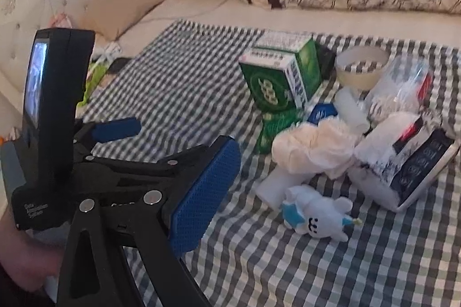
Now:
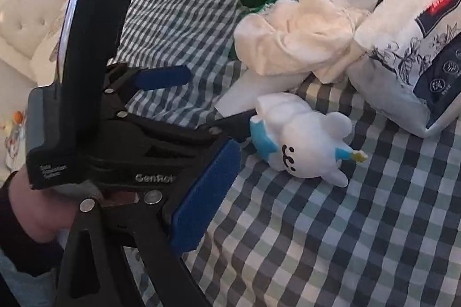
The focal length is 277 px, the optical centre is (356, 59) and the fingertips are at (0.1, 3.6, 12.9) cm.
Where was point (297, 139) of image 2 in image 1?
[318, 214]
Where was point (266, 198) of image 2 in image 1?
[296, 251]
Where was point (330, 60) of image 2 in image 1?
[338, 166]
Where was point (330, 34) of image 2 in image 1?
[339, 152]
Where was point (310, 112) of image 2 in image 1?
[325, 197]
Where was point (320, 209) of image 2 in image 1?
[333, 255]
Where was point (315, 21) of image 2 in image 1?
[329, 142]
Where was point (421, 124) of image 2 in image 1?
[394, 205]
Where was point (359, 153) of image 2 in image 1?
[357, 220]
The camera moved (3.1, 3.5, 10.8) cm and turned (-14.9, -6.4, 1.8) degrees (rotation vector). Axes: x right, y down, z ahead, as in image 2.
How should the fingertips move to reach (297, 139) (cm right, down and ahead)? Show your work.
Same point in image 1: (318, 214)
Lens distortion: significant, but it mostly cancels in the depth
Without the rotation = (318, 214) rotated by (14.9, 6.4, -1.8) degrees = (355, 129)
Shift in x = 355 - 297 = 58 px
Pixels from centre = 355 - 356 = -1 px
Depth = (focal length × move right - pixels from centre × move ahead) / shift = (277 × 3.1 - (-1) × 10.8) / 58 = (858.7 - (-10.8)) / 58 = 869.5 / 58 = 15.0 cm
Right of the camera ≈ -3.3 cm
Down from the camera ≈ 4.5 cm
Offset = (right, down, depth) - fingertips = (-3.3, 4.5, 15.0) - (0.1, 3.6, 12.9) = (-3.4, 0.9, 2.1) cm
Between the fingers? no
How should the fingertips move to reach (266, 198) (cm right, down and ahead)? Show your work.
Same point in image 1: (296, 251)
Lens distortion: significant, but it mostly cancels in the depth
Without the rotation = (296, 251) rotated by (14.9, 6.4, -1.8) degrees = (338, 158)
Shift in x = 338 - 266 = 72 px
Pixels from centre = 338 - 356 = -18 px
Depth = (focal length × move right - pixels from centre × move ahead) / shift = (277 × 3.1 - (-18) × 10.8) / 72 = (858.7 - (-194.4)) / 72 = 1053.1 / 72 = 14.6 cm
Right of the camera ≈ -5.4 cm
Down from the camera ≈ 8.4 cm
Offset = (right, down, depth) - fingertips = (-5.4, 8.4, 14.6) - (0.1, 3.6, 12.9) = (-5.5, 4.8, 1.7) cm
Between the fingers? no
